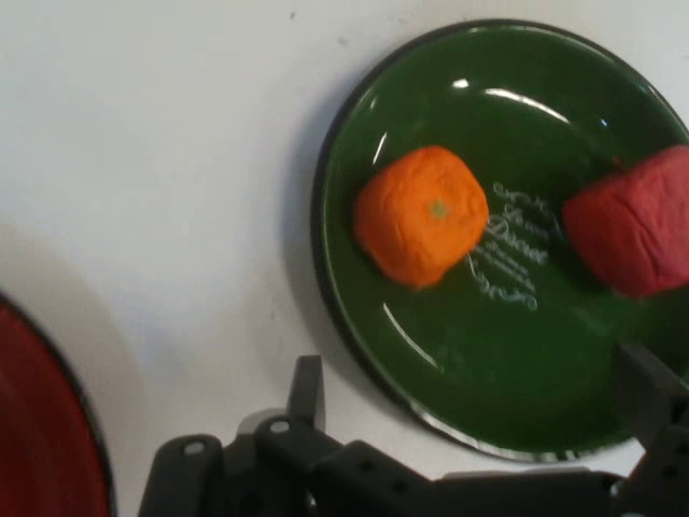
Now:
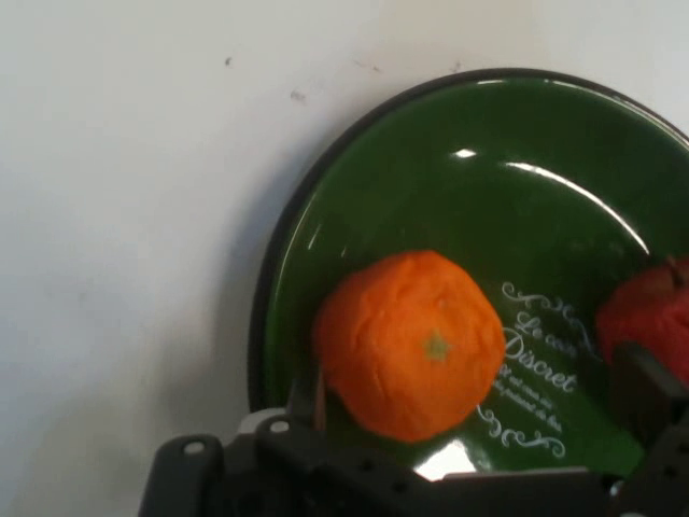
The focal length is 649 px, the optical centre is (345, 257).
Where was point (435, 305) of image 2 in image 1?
[439, 181]
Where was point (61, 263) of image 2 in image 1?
[180, 155]
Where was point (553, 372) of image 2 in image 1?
[530, 247]
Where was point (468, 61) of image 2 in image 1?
[473, 17]
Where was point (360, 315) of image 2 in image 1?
[386, 187]
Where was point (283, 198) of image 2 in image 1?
[332, 116]
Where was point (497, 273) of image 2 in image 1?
[490, 174]
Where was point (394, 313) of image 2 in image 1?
[410, 185]
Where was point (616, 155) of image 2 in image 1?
[584, 87]
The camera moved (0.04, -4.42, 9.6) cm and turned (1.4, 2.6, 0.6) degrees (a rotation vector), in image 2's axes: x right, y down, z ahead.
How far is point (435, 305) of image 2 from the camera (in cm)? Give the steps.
In image 1: (439, 181)
Lens distortion: small
Corrected for the turn = (439, 181) rotated by (-1.4, -2.6, -0.6) degrees = (408, 197)
Disparity in y = 197 − 305 = -108 px
Pixels from centre = 197 − 257 = -60 px
Depth = (focal length × move down − pixels from centre × move ahead) / disparity = (649 × (-4.42) − (-60) × 9.6) / (-108) = (-2868.58 − (-576)) / (-108) = -2292.58 / (-108) = 21.2 cm
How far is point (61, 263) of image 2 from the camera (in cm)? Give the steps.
In image 1: (180, 155)
Lens distortion: small
Corrected for the turn = (180, 155) rotated by (-1.4, -2.6, -0.6) degrees = (148, 172)
Disparity in y = 172 − 263 = -91 px
Pixels from centre = 172 − 257 = -85 px
Depth = (focal length × move down − pixels from centre × move ahead) / disparity = (649 × (-4.42) − (-85) × 9.6) / (-91) = (-2868.58 − (-816)) / (-91) = -2052.58 / (-91) = 22.6 cm
